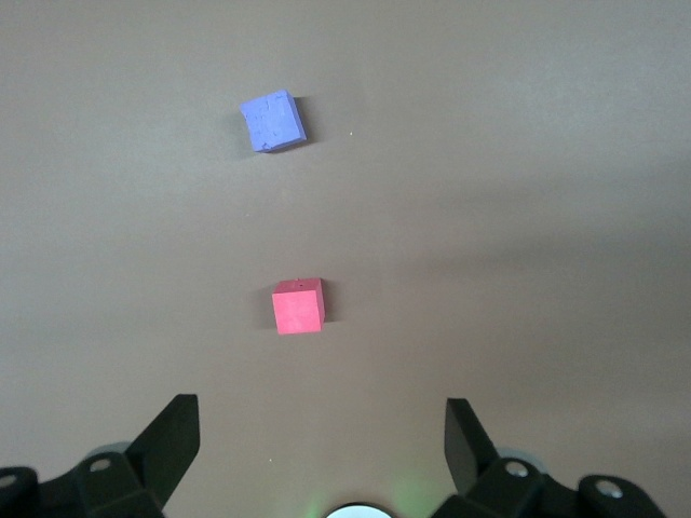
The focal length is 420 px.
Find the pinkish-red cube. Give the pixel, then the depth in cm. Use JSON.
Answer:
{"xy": [299, 308], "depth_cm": 56.3}

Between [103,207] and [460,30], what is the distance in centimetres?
54.5

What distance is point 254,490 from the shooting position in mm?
704

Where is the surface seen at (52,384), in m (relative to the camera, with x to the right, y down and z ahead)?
(-0.475, 0.194, 0.665)

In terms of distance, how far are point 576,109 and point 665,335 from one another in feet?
1.186

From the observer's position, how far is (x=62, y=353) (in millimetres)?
651

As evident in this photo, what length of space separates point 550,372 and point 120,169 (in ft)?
2.290

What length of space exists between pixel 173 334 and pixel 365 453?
361 mm

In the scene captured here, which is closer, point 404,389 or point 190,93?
point 190,93

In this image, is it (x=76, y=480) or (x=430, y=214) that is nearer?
(x=76, y=480)

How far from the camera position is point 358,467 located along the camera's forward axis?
68.6 cm

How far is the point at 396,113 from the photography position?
0.556 meters

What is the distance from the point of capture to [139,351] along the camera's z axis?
64.8 centimetres

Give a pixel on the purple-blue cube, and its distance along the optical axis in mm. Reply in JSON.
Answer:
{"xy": [272, 120], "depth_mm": 507}

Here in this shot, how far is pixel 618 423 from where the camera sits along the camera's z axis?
2.145 ft

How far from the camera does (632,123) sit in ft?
1.809

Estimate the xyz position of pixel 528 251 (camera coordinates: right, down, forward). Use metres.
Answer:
(0.256, -0.017, 0.595)

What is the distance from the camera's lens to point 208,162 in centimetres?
57.8

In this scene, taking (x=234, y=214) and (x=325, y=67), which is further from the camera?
(x=234, y=214)
